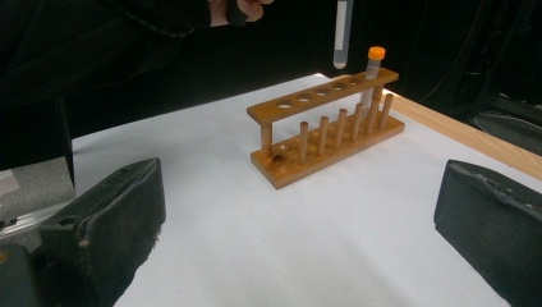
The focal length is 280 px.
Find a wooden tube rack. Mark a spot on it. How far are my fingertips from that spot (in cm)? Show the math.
Where the fingertips would meet: at (292, 174), depth ≈ 11.2 cm
Wooden tube rack: at (286, 160), depth ≈ 36.4 cm
Forward = object depth - fingertip depth = 36.4 - 11.2 = 25.2 cm
Right of the fingertips ≈ 1.3 cm
Down from the fingertips ≈ 0.0 cm
Total distance = √(forward² + right² + down²) = √(25.2² + 1.3² + 0.0²) = 25.2 cm
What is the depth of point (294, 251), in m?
0.273
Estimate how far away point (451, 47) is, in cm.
124.1
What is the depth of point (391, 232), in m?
0.288
